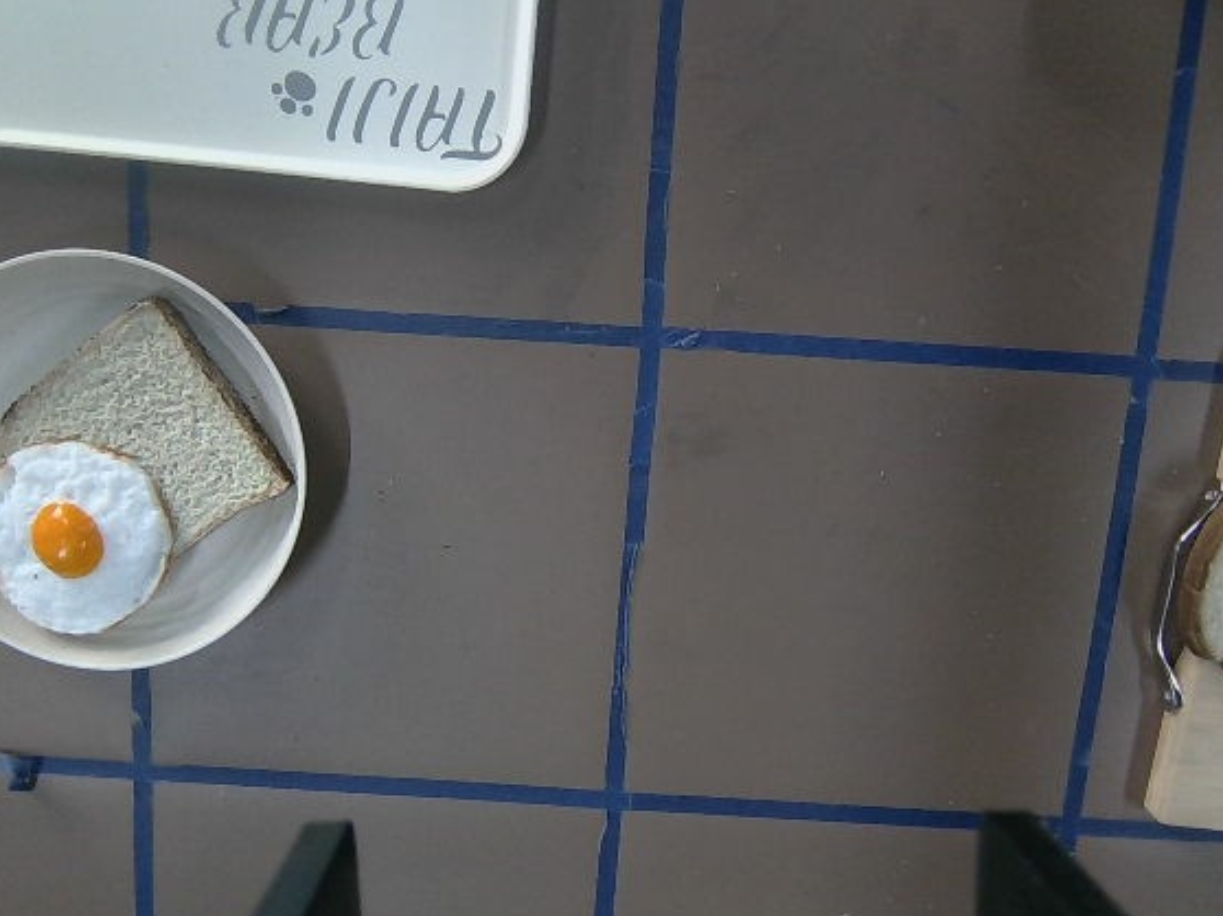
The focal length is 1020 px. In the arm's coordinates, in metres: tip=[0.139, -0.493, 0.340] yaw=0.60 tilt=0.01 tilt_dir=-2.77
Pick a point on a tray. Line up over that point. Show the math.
Tray: at (369, 64)
Spot straight below the gripper: (616, 511)
Error right in the picture ≈ -0.108 m
Error up in the picture ≈ 0.212 m
Picture right, in the arm's axes = (cos(yaw), sin(yaw)) = (cos(0.60), sin(0.60)) = (0.825, 0.565)
Picture up, in the arm's axes = (-sin(yaw), cos(yaw)) = (-0.565, 0.825)
Move = error right × picture right + error up × picture up = -0.108 × (0.825, 0.565) + 0.212 × (-0.565, 0.825) = (-0.209, 0.114) m
Target = tip + move = (0.139, -0.493) + (-0.209, 0.114) = (-0.070, -0.379) m
Length of the move = √((-0.209)² + 0.114²) = 0.238 m
Already lined up (within 0.02 m)? 0.238 ≥ 0.02, so no
